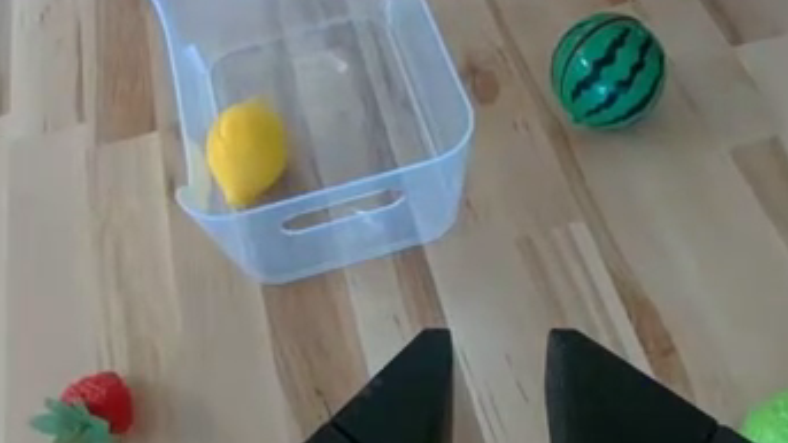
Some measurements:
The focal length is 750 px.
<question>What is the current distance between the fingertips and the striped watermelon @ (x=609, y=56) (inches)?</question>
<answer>approx 12.5 inches</answer>
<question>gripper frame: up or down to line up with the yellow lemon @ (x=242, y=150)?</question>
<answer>You'd move down.</answer>
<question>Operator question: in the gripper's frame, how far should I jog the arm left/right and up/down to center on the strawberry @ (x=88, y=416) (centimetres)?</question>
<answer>The gripper should go 17.0 centimetres to the left and 13.2 centimetres down.</answer>
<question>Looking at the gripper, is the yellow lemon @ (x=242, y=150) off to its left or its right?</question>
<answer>Easy: left.</answer>
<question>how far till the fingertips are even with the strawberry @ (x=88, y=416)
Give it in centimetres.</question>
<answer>18.7 centimetres ahead.</answer>
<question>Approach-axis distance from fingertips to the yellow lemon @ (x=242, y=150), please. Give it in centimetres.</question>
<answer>28.9 centimetres more.</answer>
